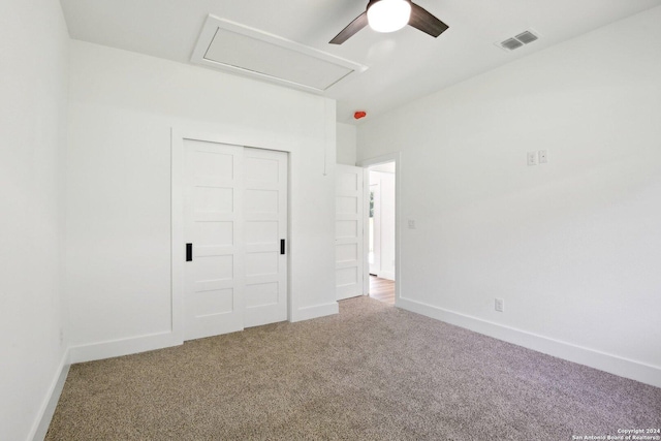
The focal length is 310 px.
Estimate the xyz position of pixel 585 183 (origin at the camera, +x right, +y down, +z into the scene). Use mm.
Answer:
(2196, -321, 2668)

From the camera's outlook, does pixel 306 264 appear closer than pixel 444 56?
No

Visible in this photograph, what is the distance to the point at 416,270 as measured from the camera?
4.13 metres

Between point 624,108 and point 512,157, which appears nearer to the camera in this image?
point 624,108

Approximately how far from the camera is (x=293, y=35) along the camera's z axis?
265 centimetres

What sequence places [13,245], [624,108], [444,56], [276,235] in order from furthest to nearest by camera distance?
[276,235] → [444,56] → [624,108] → [13,245]

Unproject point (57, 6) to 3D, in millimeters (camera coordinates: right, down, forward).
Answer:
(-1932, -1512, 2188)

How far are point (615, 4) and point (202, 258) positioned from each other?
4.11 metres

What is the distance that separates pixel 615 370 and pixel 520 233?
1.29m

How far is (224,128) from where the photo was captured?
11.0 feet

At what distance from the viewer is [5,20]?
1291mm

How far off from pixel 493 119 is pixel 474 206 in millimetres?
947

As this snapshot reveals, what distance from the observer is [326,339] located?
3199 mm

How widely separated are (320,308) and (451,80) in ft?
10.3

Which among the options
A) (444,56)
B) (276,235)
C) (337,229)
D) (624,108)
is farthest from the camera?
(337,229)

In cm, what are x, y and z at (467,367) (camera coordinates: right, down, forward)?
(115, 124, 261)

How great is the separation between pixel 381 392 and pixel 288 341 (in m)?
1.23

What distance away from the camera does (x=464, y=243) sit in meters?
3.60

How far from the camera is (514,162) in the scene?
3.13 meters

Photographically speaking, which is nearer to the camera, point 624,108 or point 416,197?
point 624,108

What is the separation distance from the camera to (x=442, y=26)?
2096 millimetres

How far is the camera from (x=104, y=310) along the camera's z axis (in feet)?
9.14

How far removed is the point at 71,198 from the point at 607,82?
15.1ft
